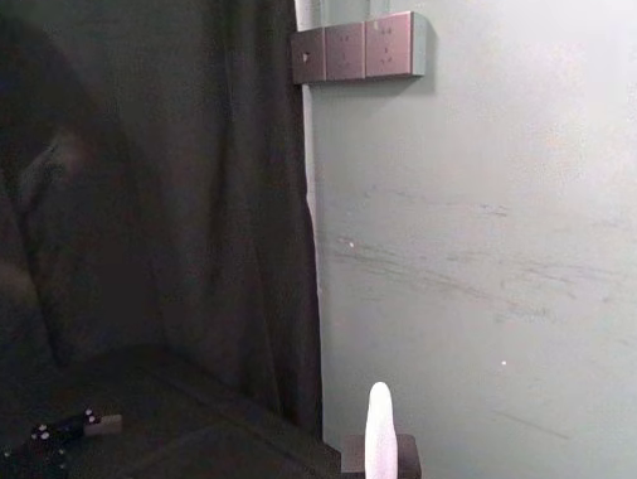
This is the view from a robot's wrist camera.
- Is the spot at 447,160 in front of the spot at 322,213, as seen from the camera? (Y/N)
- Y.
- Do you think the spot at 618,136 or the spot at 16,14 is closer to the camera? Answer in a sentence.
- The spot at 618,136 and the spot at 16,14 differ in depth, and the closer of them is the spot at 618,136.
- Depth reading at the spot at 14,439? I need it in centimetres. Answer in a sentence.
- The depth of the spot at 14,439 is 70.3 centimeters.
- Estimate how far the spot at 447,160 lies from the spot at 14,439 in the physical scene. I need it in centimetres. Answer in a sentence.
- As the crow flies, the spot at 14,439 to the spot at 447,160 is 75.4 centimeters.
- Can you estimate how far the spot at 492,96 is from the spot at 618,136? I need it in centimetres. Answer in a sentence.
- The direct distance between the spot at 618,136 and the spot at 492,96 works out to 17.9 centimeters.
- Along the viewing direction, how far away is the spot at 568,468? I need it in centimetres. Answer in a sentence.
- The range from the camera to the spot at 568,468 is 72.4 centimeters.
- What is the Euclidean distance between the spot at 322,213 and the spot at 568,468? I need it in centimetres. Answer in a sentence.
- A string stretched from the spot at 322,213 to the spot at 568,468 would measure 61.6 centimeters.
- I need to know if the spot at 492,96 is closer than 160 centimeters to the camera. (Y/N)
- Y.
